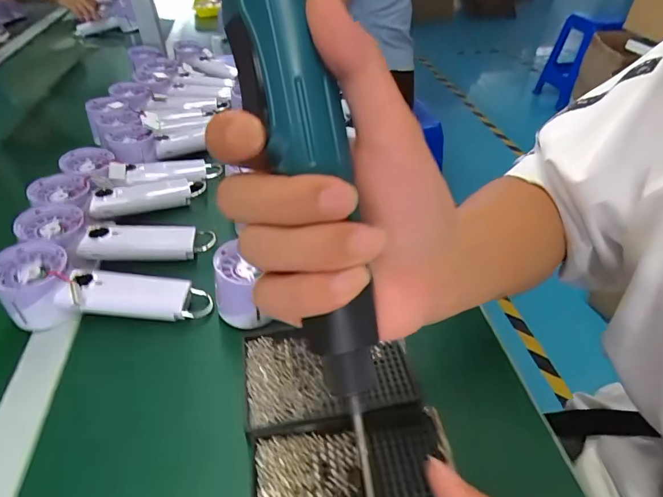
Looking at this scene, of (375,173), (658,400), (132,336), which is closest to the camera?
(375,173)

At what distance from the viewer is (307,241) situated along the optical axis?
0.481 ft

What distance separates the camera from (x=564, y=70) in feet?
7.958

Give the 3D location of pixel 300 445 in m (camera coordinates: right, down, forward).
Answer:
(-0.023, 0.144, 0.299)

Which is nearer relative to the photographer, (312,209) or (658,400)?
(312,209)

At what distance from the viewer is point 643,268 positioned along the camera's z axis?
0.912ft

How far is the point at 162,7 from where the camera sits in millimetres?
1852

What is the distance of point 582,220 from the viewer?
30.0 cm

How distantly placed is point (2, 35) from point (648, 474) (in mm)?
1640

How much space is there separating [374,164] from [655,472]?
38.0 cm

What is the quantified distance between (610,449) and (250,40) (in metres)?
0.440

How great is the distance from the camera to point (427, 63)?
7.593 ft

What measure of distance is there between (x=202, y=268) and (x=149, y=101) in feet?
1.297

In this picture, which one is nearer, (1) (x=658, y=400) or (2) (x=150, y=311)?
(1) (x=658, y=400)

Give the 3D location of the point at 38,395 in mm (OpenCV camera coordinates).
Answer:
(-294, 147, 406)

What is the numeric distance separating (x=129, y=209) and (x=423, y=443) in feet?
1.399

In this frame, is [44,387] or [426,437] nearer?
[426,437]

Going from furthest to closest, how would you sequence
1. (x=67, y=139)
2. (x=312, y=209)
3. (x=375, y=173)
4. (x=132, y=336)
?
(x=67, y=139) > (x=132, y=336) > (x=375, y=173) > (x=312, y=209)

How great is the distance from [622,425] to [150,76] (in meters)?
0.841

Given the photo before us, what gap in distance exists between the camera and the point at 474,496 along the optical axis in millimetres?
178

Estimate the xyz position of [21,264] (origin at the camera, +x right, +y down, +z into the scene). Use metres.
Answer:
(-0.298, 0.015, 0.390)

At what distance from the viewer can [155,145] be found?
58.9 centimetres

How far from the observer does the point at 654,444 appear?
1.163 feet
